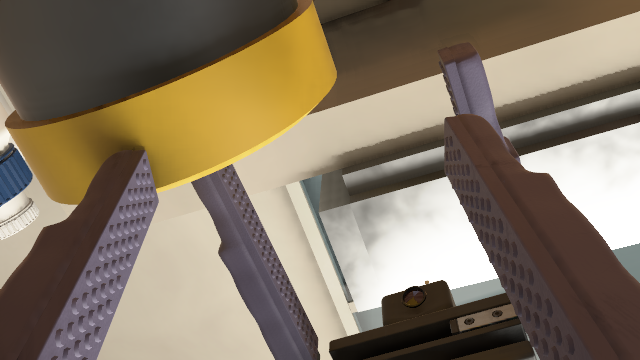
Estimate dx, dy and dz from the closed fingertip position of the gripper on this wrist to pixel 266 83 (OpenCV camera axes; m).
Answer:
(-0.009, -0.022, 0.004)

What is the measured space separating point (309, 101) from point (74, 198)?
0.249 ft

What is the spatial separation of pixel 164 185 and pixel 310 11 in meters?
0.072

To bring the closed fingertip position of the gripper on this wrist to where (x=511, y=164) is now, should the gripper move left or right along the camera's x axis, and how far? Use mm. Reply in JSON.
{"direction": "right", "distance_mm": 49}

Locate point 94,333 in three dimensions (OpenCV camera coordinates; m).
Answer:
(-0.044, 0.030, 0.117)

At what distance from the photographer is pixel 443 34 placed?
0.835 m

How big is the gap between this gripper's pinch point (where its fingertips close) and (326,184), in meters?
0.634

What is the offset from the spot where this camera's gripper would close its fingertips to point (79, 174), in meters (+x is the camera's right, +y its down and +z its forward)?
(-0.063, 0.004, 0.004)

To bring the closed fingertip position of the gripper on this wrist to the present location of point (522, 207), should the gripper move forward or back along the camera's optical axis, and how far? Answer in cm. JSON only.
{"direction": "back", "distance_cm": 5.0}

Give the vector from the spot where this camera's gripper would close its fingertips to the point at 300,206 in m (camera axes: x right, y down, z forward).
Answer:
(-0.036, 0.063, 1.141)

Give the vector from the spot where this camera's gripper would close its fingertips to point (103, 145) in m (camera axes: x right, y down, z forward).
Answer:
(-0.053, -0.004, -0.003)

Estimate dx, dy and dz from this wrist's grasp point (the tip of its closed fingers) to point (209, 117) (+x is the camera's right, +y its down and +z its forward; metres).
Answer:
(-0.024, -0.012, -0.003)

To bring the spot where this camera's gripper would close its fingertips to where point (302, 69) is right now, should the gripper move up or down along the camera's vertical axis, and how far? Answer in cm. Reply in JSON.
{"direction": "up", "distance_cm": 2.8}

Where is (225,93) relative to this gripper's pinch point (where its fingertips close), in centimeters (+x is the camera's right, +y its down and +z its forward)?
(-2.0, -1.8, -0.3)

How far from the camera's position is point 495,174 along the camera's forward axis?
0.132 meters

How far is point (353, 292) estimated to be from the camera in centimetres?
79.1

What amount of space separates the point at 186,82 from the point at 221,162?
24 mm

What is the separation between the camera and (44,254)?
4.72 inches

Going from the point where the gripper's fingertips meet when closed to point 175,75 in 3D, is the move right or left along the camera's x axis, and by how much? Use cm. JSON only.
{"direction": "left", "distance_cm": 3.3}

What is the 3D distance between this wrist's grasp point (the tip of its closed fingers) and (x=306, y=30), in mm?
45
